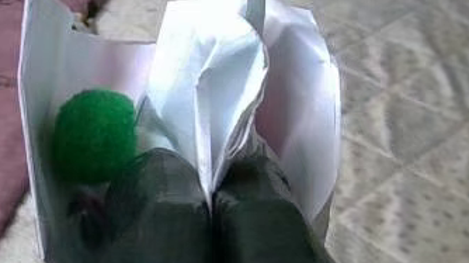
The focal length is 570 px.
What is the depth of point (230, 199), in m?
0.078
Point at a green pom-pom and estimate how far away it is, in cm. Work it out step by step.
Pixel: (94, 139)
Edges: (94, 90), (94, 183)
Apparent size = 183 - 90 = 93 px
Actual size ~ 1.6 cm
Distance = focal length * actual size / apparent size = 570 * 1.6 / 93 = 9.8 cm
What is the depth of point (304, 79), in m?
0.110
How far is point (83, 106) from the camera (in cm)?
10.0
